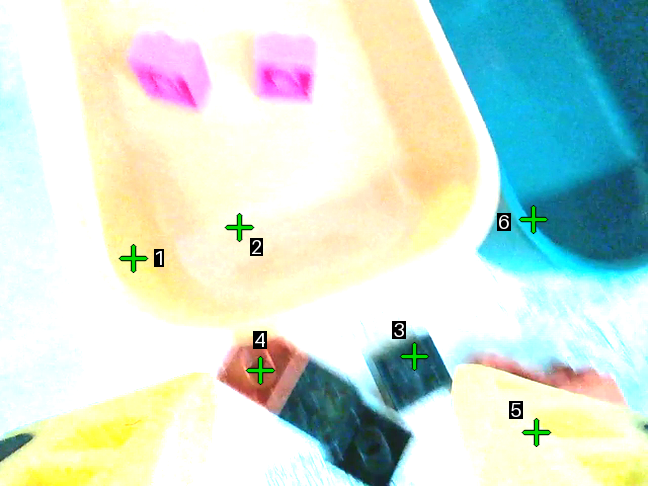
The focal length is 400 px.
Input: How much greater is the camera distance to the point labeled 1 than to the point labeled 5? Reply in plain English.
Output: Around 0.092 metres, I think.
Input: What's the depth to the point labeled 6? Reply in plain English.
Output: 0.237 metres or so.
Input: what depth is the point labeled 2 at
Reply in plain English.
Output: I'd say 0.208 metres.
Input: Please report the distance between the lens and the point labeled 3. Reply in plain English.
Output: Maybe 0.189 metres.
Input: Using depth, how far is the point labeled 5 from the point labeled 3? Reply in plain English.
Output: They're about 0.130 metres apart.
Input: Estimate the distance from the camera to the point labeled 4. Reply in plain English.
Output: Its depth is about 0.176 metres.
